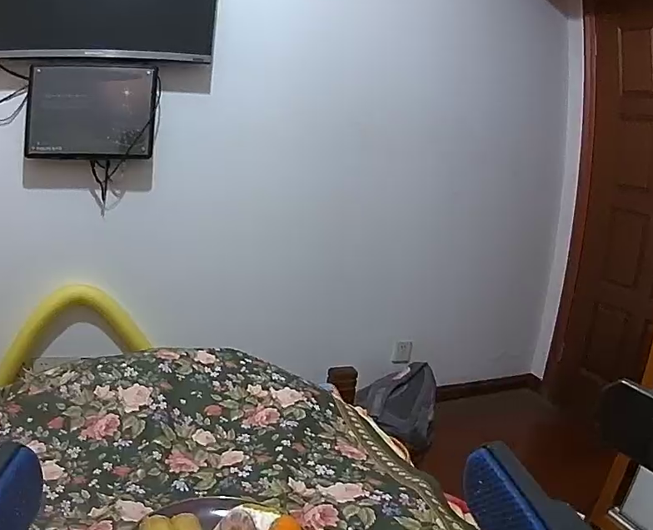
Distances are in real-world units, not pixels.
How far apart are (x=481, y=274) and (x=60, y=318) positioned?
1.707 metres

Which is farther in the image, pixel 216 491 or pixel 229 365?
pixel 229 365

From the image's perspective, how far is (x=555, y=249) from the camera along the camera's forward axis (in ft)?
7.800

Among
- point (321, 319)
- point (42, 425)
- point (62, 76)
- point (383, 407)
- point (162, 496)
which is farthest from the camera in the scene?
point (321, 319)

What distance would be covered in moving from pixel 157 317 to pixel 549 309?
1855mm

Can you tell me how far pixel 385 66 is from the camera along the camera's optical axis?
1.804 metres

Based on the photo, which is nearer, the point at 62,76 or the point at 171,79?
the point at 62,76

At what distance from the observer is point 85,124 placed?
4.430 ft

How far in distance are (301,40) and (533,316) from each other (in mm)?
1695

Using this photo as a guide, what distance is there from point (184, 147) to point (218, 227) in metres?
0.289

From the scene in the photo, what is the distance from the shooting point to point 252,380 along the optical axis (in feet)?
2.888

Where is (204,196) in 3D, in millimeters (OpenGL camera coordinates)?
(-393, 226, -1629)

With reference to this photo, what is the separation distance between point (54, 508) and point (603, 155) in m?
2.394

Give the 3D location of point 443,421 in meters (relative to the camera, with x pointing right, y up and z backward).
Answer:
(0.515, -0.658, -2.091)

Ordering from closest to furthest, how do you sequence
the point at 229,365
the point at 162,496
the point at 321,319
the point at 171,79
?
1. the point at 162,496
2. the point at 229,365
3. the point at 171,79
4. the point at 321,319

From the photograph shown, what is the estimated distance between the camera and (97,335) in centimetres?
155.0

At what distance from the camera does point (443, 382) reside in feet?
7.437

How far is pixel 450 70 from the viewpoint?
6.310 ft

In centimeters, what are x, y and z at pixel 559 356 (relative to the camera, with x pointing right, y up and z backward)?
(116.5, -42.8, -233.0)

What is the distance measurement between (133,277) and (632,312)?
1.997 m

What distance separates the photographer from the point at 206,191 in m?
1.628

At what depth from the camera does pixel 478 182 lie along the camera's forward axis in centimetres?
208.8

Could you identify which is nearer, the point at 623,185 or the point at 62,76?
the point at 62,76
